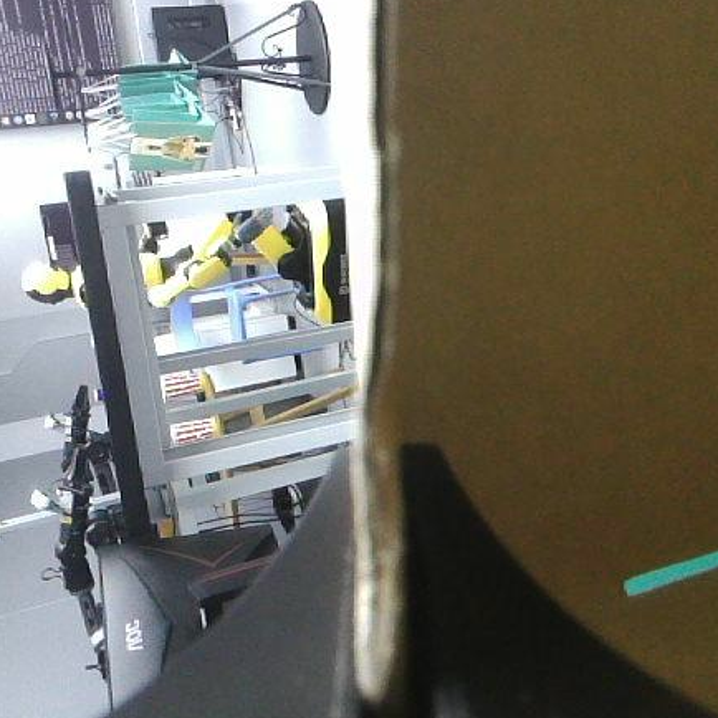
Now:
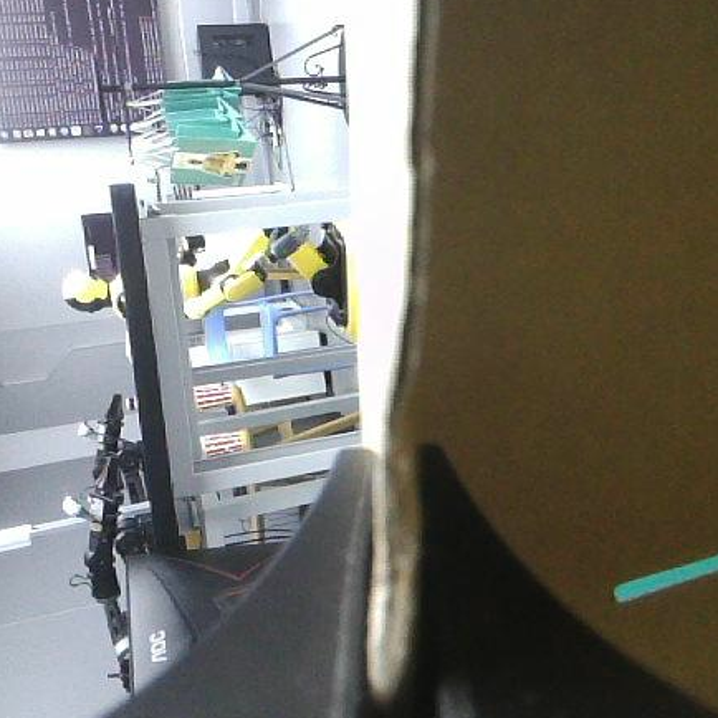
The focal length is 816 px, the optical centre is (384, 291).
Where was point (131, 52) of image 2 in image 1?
[83, 36]
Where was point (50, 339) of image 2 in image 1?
[13, 333]
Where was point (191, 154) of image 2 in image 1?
[149, 140]
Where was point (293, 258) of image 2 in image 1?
[258, 242]
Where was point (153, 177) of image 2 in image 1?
[110, 164]
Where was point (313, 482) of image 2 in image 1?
[287, 465]
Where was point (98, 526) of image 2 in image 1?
[68, 519]
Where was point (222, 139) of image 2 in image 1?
[180, 124]
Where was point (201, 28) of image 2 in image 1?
[154, 11]
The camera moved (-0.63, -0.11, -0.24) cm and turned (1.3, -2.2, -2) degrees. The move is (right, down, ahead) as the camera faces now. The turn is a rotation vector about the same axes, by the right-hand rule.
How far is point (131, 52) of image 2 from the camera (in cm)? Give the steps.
In image 1: (83, 36)
Lens distortion: small
Corrected for the turn = (83, 36) rotated by (-1.3, 2.2, 2) degrees = (129, 50)
Shift in x = 129 - 131 = -2 px, too small to triangulate
Depth ~ 379.4 cm
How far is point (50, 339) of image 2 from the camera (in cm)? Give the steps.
In image 1: (13, 333)
Lens distortion: small
Corrected for the turn = (13, 333) rotated by (-1.3, 2.2, 2) degrees = (48, 338)
Shift in x = 48 - 50 = -2 px, too small to triangulate
Depth ~ 393.3 cm
